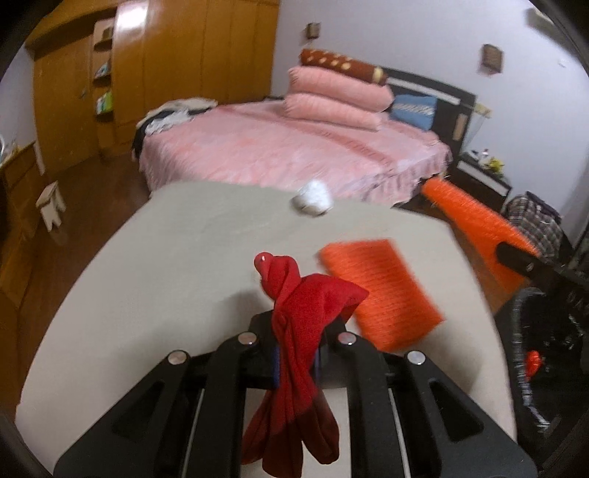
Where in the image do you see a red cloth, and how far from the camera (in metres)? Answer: (306, 313), 0.08 m
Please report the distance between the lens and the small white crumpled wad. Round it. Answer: approximately 0.33 m
